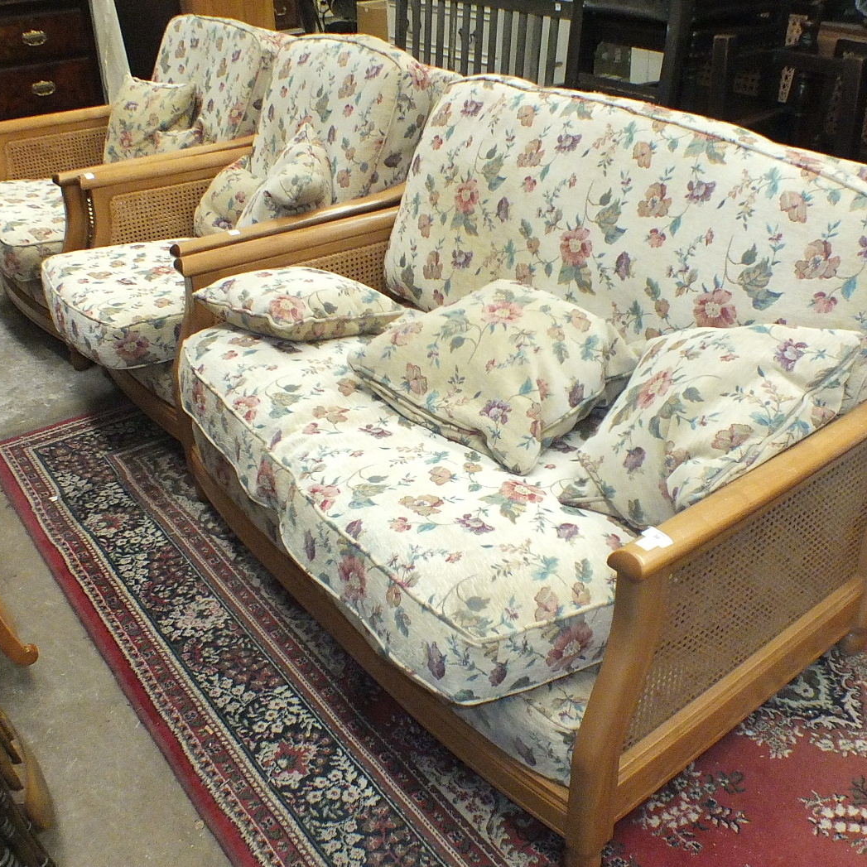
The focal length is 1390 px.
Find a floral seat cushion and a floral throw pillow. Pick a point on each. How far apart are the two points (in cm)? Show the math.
Floral seat cushion: at (407, 518), depth ≈ 215.2 cm
Floral throw pillow: at (710, 415), depth ≈ 203.4 cm
Offset in the image plane ≈ 47.6 cm
Depth offset = 215.2 − 203.4 = 11.8 cm
Straight-line distance = √(offset in the image plane² + depth offset²) = √(47.6² + 11.8²) = 49.0 cm
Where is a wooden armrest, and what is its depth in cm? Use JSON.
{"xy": [792, 463], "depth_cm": 198.5}
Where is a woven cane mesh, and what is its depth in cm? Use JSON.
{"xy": [759, 581], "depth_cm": 215.0}
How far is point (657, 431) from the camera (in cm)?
208.6
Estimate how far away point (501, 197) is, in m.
2.615
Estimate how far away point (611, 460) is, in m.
2.148
